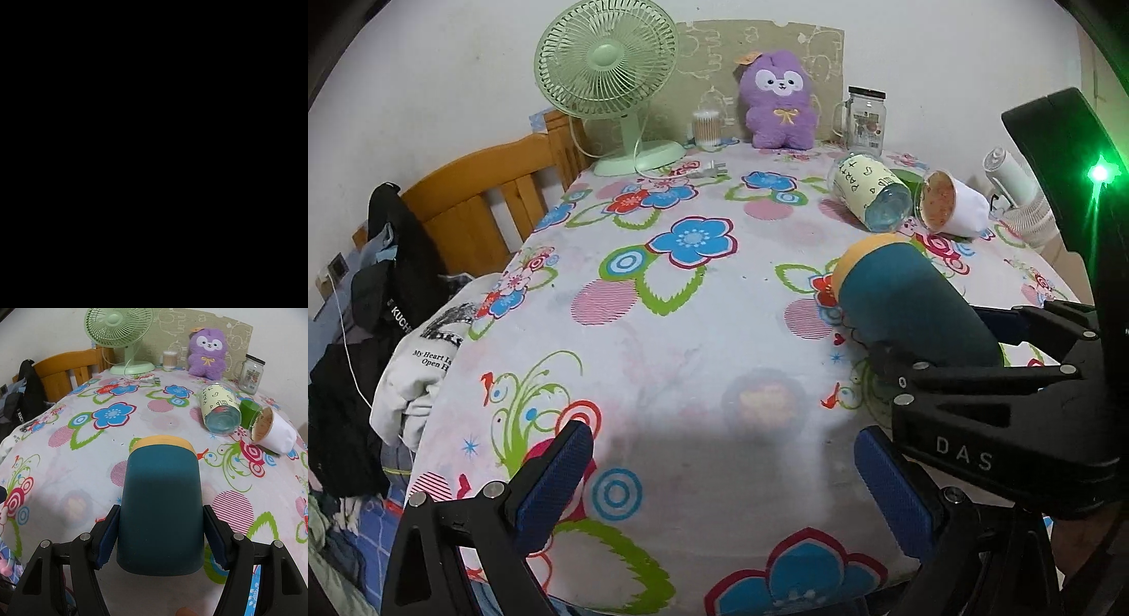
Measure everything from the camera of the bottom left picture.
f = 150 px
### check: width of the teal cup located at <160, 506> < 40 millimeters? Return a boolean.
false

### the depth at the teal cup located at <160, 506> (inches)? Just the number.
3.6

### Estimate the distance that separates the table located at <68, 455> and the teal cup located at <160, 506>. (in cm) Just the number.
17.6

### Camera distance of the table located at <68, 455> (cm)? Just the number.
18.7

